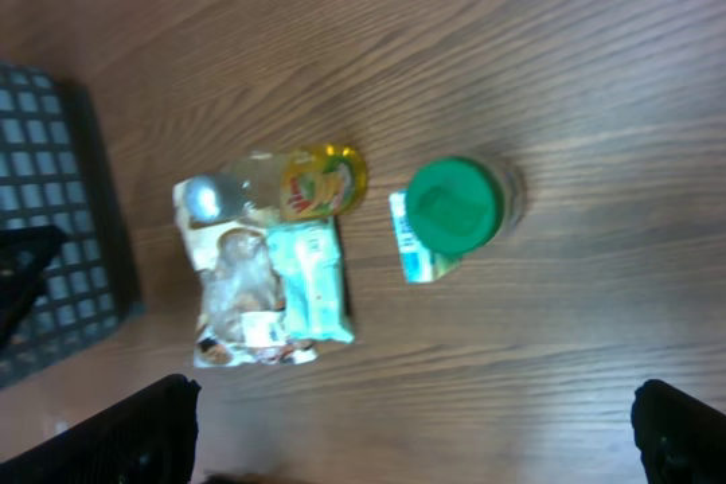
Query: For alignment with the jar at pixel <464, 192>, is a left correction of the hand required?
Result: no
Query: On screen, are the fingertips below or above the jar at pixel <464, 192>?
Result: below
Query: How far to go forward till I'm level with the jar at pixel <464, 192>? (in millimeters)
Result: 199 mm
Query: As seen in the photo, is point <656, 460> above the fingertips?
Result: no
